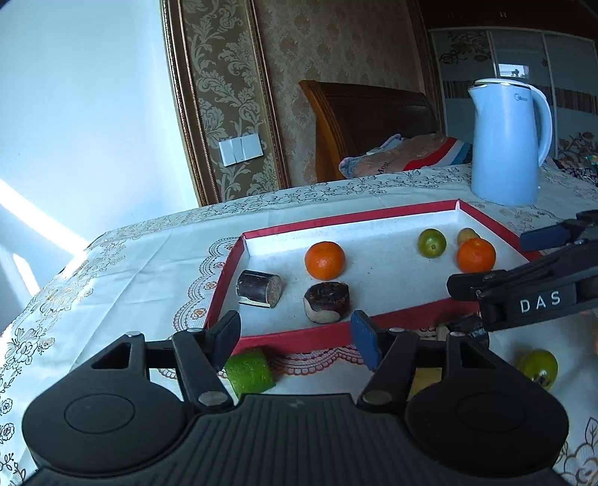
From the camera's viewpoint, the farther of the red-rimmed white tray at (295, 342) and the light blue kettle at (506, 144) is the light blue kettle.
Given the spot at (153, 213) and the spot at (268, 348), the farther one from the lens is the spot at (153, 213).
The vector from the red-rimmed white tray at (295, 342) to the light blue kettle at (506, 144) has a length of 479mm.
